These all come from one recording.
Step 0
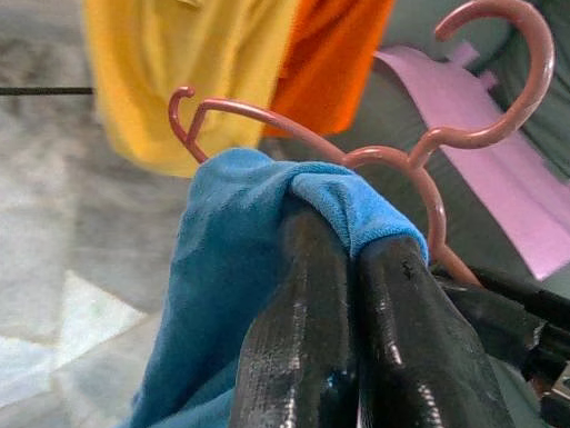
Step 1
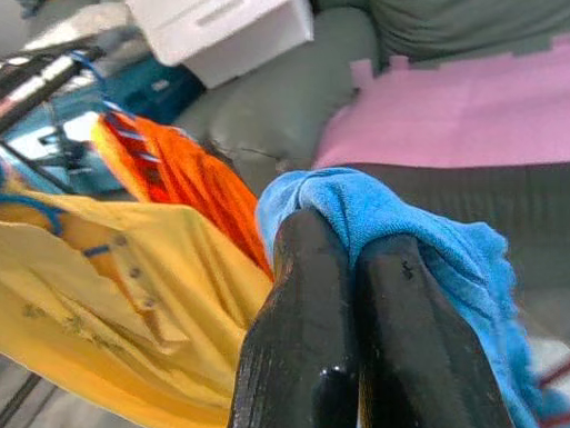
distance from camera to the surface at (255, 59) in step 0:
65.7 cm.
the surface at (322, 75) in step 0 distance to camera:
72.4 cm.
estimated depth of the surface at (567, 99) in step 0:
106.4 cm.
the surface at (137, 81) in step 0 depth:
72.1 cm.
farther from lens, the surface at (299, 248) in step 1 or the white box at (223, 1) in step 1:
The white box at (223, 1) in step 1.
